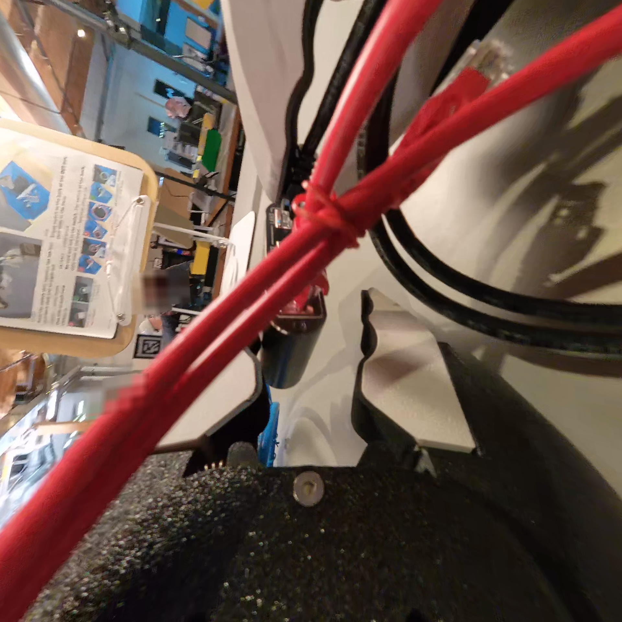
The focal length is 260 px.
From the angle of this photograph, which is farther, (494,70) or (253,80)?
(253,80)

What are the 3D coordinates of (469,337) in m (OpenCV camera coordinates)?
(0.066, 0.011, 0.109)

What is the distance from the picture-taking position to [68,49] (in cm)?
461.0

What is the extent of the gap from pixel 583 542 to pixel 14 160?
65.9 centimetres

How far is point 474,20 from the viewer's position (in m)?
0.07

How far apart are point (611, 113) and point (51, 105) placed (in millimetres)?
5082

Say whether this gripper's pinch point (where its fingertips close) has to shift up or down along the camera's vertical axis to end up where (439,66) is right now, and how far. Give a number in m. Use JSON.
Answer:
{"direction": "up", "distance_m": 0.065}

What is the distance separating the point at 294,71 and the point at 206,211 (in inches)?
83.66

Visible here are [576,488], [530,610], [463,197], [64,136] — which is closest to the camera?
[530,610]

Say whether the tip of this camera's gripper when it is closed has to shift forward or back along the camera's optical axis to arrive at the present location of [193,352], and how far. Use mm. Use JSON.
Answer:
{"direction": "back", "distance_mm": 95}

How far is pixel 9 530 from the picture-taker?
3.7cm

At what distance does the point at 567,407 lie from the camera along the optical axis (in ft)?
0.27

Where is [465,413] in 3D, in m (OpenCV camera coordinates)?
(0.040, 0.027, 0.068)

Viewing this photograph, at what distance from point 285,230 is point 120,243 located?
446 millimetres

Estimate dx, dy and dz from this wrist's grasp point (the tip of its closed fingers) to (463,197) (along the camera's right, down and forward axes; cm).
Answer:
(7.1, -4.3, -2.3)

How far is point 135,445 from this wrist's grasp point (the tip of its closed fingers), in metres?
0.11

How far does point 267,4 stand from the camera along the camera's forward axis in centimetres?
6.8

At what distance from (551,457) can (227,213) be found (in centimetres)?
172.9

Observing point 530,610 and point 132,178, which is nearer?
point 530,610

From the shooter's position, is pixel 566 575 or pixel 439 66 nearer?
pixel 566 575

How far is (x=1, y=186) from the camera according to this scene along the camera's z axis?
1.246 feet

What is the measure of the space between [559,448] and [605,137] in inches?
3.90

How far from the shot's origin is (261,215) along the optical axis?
0.39 m

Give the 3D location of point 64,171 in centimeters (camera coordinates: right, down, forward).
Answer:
(-37.4, -21.2, 39.6)

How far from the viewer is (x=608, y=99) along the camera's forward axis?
83 mm

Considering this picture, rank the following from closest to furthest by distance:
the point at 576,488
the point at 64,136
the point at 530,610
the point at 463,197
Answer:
the point at 530,610 → the point at 576,488 → the point at 463,197 → the point at 64,136

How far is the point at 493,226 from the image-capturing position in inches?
4.23
